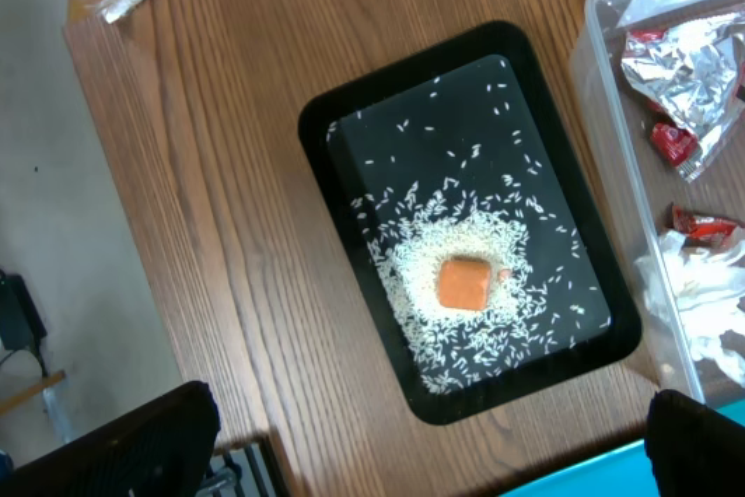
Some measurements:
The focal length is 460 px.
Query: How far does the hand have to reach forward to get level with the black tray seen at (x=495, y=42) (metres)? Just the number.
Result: 0.331
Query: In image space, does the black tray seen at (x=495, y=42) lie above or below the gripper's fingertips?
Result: above
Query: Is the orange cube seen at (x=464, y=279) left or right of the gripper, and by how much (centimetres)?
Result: right: 2.5
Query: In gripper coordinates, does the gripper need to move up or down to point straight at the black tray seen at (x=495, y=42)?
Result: up
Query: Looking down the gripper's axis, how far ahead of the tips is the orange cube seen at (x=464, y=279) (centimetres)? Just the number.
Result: 23.7
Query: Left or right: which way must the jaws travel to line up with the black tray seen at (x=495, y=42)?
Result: right
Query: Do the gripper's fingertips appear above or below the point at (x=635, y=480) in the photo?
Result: above
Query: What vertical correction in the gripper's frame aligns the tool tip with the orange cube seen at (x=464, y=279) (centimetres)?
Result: down: 10.7
